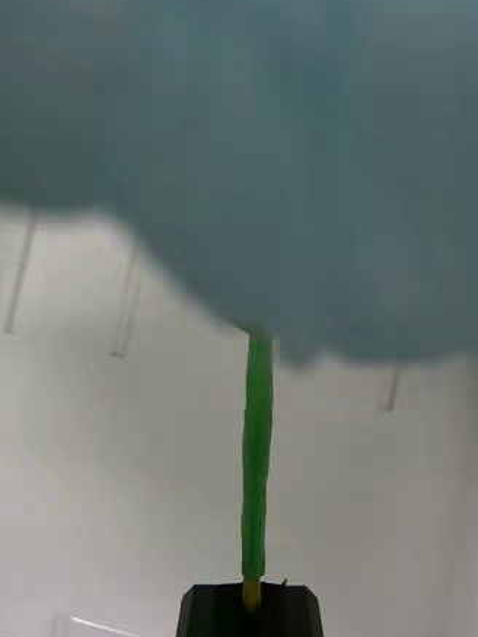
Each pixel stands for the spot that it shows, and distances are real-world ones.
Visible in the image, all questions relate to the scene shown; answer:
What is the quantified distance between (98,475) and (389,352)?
0.12 meters

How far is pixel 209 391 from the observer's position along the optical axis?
22.7 centimetres

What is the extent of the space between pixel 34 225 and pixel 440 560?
0.21 metres

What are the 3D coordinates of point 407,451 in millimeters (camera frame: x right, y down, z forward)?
(64, 50, 215)

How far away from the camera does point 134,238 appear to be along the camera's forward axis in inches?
9.36

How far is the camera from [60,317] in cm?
23.9

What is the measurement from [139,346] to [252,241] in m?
0.07

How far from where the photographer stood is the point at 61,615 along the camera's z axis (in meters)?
0.23

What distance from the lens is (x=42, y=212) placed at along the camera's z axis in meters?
0.24

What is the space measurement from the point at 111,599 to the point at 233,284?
13.3 centimetres

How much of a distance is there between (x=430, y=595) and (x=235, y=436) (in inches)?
3.65

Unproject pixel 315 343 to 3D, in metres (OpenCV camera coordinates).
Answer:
(0.030, 0.010, 0.222)

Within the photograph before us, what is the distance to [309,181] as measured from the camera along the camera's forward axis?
8.03 inches

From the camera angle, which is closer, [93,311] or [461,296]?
[461,296]

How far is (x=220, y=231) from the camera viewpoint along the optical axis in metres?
0.21

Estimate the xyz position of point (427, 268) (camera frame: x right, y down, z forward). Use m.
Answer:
(0.068, -0.018, 0.203)

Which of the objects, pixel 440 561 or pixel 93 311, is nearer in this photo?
pixel 440 561

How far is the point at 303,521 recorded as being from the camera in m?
0.22

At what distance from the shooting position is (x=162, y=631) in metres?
0.22

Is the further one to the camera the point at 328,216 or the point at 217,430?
the point at 217,430

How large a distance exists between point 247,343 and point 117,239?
70 millimetres
